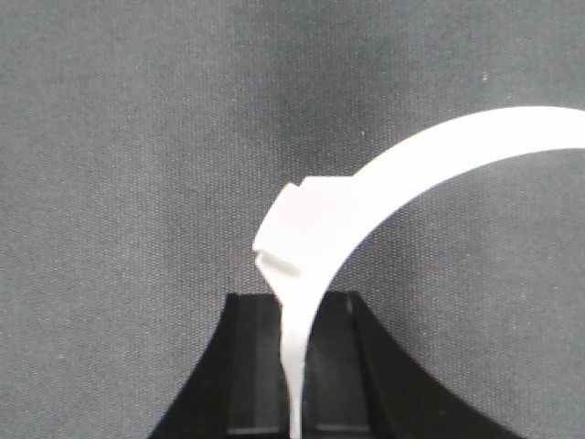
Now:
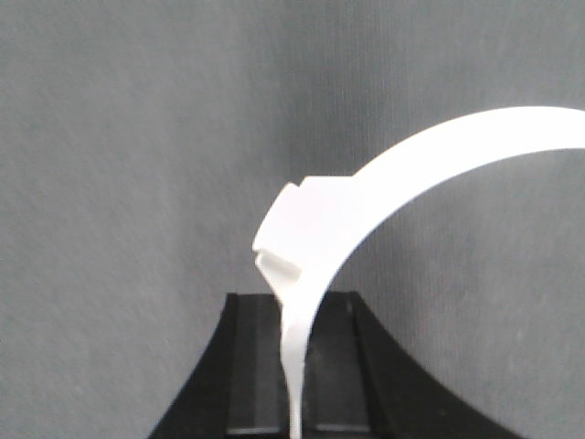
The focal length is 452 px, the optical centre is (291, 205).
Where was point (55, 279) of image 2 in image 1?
[34, 244]
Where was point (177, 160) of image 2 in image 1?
[159, 116]
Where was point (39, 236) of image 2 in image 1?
[16, 199]
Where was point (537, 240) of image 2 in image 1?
[545, 197]
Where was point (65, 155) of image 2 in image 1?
[38, 111]
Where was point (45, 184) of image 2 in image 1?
[18, 143]
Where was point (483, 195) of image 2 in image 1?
hidden
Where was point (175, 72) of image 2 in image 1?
[154, 18]
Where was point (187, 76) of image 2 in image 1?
[167, 22]
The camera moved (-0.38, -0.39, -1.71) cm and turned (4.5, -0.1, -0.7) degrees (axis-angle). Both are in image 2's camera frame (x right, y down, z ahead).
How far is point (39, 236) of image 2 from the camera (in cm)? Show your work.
Same point in image 1: (16, 199)
Lens distortion: small
With the camera's turn undone = (16, 199) rotated by (-4.5, 0.1, 0.7) degrees = (16, 231)
Disparity in x = 16 - 39 = -23 px
Pixels from centre = 16 - 291 = -275 px
Depth = (focal length × move right - pixels from centre × move ahead) / disparity = (452 × (-0.38) - (-275) × (-1.71)) / (-23) = (-171.76 - 470.25) / (-23) = -642.01 / (-23) = 27.9 cm
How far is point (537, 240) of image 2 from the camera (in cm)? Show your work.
Same point in image 1: (545, 197)
Lens distortion: small
With the camera's turn undone = (545, 197) rotated by (-4.5, 0.1, 0.7) degrees = (546, 236)
Disparity in x = 546 - 537 = 9 px, too small to triangulate
Depth by eye ≈ 25.2 cm
